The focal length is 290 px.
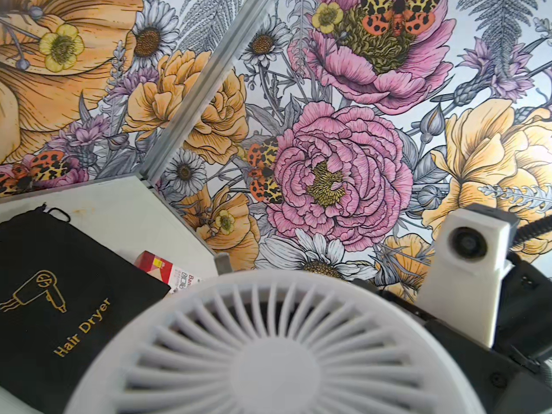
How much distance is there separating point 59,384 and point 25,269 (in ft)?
0.52

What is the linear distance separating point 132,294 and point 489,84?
0.75 metres

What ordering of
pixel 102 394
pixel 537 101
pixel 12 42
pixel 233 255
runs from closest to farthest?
pixel 102 394
pixel 12 42
pixel 537 101
pixel 233 255

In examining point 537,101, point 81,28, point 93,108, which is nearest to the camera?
point 81,28

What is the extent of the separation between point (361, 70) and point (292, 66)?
0.15m

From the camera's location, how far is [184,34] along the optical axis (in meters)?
0.56

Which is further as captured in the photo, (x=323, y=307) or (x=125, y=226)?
(x=125, y=226)

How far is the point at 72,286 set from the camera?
0.42 meters

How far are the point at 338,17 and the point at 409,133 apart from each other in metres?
0.28

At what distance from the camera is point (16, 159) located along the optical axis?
46.0 cm

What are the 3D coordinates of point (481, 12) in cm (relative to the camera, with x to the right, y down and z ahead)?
(39.7, -35.2, 55.6)

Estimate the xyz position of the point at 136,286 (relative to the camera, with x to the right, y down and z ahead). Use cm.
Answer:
(-21.6, 11.5, 45.2)

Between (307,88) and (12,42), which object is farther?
(307,88)

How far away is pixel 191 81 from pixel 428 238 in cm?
65.4

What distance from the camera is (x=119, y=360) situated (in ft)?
0.23

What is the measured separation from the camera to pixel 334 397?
2.50 inches

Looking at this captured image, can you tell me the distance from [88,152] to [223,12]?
383 mm

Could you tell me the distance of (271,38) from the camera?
66.8 centimetres

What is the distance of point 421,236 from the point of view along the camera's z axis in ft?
2.22

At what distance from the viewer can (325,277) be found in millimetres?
86

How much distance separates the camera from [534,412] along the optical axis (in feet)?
0.46

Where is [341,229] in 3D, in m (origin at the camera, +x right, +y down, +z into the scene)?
(0.161, 0.052, 0.722)

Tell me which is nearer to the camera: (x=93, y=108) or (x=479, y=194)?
(x=93, y=108)
